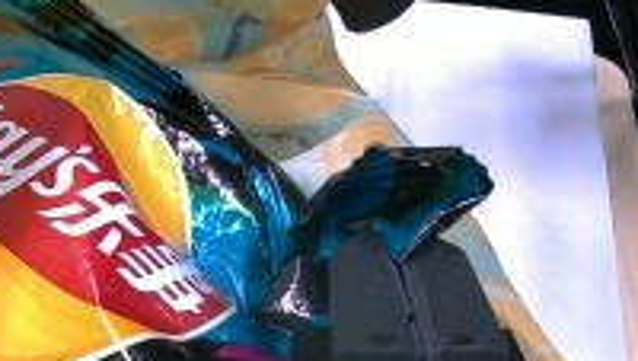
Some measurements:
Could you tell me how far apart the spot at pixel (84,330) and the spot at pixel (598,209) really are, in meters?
0.227m

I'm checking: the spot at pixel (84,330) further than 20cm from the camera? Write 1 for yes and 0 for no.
0

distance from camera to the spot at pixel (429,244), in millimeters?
114mm

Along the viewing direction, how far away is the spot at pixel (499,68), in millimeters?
344mm

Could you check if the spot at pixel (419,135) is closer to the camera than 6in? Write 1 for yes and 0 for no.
0

